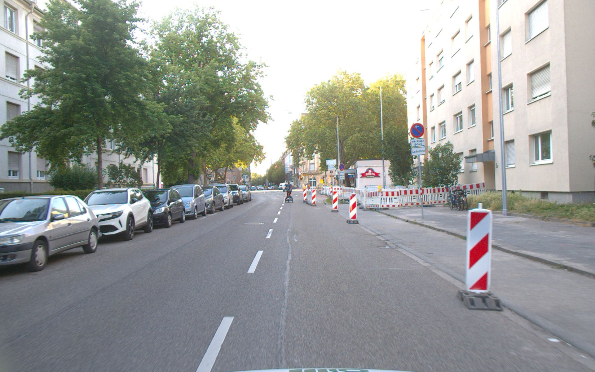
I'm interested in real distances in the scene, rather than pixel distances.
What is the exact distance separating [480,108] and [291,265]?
2511 cm

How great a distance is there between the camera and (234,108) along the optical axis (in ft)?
149

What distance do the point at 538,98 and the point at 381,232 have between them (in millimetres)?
12128

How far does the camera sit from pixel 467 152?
112ft

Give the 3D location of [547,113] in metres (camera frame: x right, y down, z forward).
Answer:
(10.68, -2.87, 21.81)

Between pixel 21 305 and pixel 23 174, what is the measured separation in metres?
30.6

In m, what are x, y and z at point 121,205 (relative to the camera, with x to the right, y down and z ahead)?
(-5.36, 0.62, 14.81)

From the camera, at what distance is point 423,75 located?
48957mm

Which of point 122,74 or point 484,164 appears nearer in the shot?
point 122,74

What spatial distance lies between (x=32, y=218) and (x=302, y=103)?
67.5 meters

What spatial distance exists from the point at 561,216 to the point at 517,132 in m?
10.1

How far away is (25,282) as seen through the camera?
8.15 meters

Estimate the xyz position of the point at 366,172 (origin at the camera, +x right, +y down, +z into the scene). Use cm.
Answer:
(874, -140, 6796)

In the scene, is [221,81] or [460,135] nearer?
[460,135]

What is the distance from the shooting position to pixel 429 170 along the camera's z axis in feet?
109

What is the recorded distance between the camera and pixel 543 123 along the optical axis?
73.1 feet

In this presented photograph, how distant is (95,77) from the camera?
21422mm

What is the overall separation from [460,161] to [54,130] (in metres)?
25.2

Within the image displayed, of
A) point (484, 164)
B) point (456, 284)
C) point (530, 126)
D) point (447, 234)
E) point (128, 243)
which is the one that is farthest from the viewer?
point (484, 164)

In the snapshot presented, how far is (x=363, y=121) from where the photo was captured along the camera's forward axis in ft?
245

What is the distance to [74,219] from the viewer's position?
36.6 ft

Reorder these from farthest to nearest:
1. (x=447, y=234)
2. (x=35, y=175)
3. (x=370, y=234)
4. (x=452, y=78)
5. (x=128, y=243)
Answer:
(x=452, y=78), (x=35, y=175), (x=370, y=234), (x=447, y=234), (x=128, y=243)

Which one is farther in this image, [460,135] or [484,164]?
[460,135]
